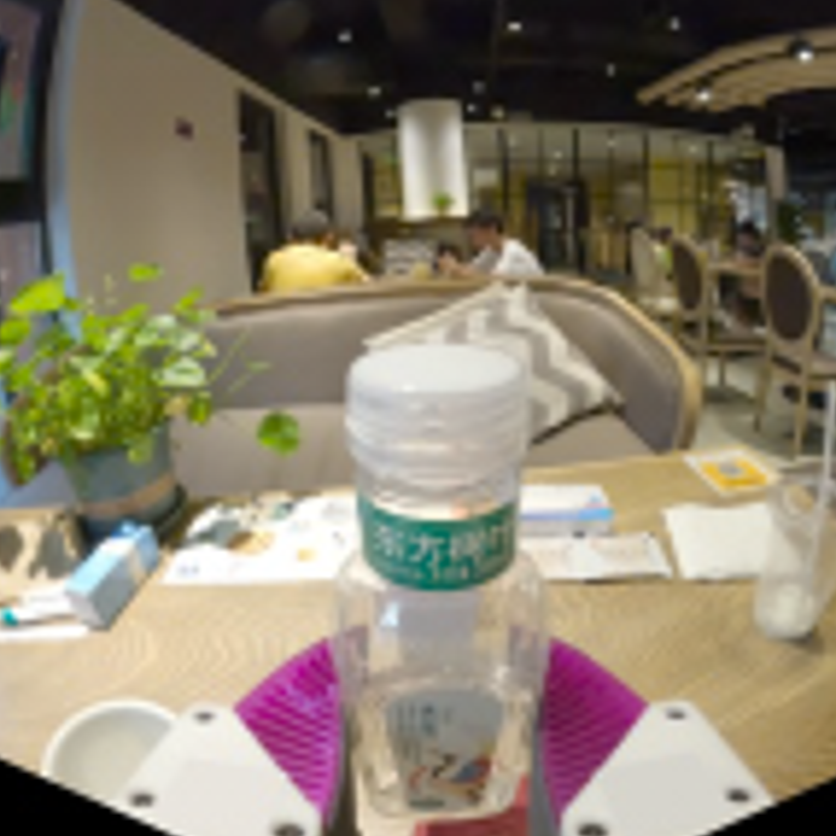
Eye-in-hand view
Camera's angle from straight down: 68 deg
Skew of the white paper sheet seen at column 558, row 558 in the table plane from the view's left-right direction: 11 deg
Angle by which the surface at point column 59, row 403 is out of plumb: 36 deg
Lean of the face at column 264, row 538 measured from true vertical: 89 deg
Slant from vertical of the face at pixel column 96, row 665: 90 deg
